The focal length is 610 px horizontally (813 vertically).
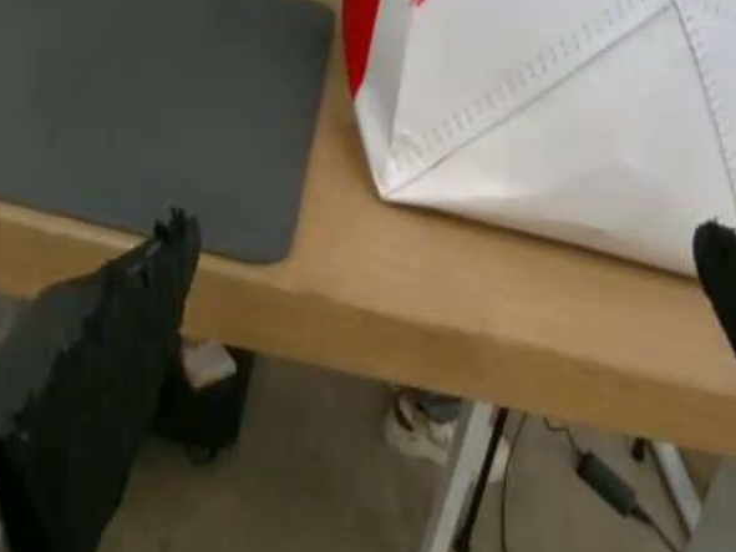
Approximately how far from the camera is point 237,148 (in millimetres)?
270

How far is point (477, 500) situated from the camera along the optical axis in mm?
1164

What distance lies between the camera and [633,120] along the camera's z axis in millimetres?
248

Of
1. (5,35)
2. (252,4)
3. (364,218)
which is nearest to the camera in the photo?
(364,218)

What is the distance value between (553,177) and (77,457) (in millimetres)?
212

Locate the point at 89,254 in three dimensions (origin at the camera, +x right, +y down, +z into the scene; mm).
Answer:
(-90, -5, 202)

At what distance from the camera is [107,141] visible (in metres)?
0.25

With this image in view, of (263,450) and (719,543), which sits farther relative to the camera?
(263,450)

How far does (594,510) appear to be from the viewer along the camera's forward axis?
4.374 ft

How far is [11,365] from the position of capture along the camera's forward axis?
0.08m

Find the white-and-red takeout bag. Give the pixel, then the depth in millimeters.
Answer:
(600,14), 237 millimeters

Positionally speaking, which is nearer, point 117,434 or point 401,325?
point 117,434

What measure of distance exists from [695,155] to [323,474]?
3.453 ft

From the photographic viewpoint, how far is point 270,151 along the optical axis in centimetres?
27.9

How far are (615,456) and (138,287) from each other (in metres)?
1.56

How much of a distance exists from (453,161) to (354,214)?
4.6cm

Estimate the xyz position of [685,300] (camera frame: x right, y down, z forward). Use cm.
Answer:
(13.9, 0.8, 26.1)

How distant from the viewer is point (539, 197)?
0.845ft
